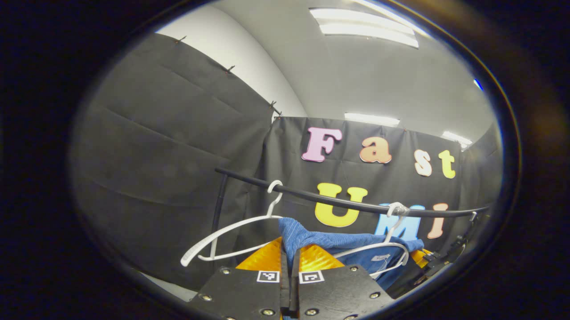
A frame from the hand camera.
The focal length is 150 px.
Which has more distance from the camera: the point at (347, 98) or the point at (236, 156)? point at (347, 98)
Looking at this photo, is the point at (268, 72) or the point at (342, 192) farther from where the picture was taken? point at (268, 72)
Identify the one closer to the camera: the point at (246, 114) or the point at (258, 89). point at (246, 114)
